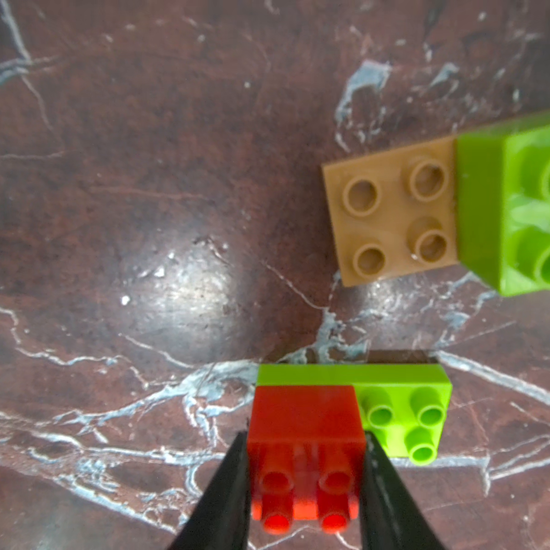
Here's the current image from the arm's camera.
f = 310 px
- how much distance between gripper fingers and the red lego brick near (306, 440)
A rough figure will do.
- 17 mm
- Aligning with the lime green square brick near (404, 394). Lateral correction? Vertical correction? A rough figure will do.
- right by 32 mm; up by 10 mm
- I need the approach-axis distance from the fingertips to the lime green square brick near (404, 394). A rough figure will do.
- 10 mm
